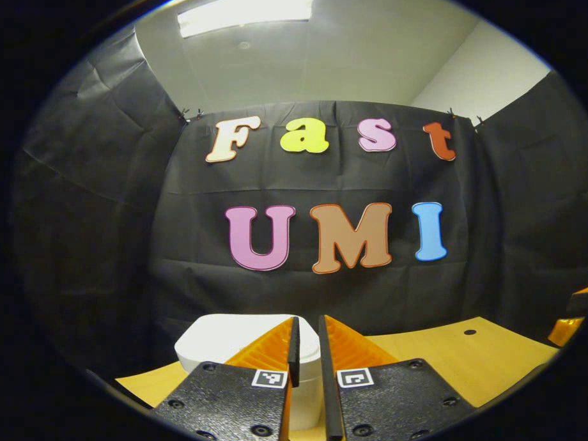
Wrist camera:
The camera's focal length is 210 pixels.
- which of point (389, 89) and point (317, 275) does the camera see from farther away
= point (389, 89)
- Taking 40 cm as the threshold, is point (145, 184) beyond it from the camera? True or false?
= true
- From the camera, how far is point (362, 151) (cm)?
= 82.2
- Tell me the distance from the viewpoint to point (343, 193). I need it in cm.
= 78.9
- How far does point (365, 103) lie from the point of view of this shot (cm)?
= 85.1
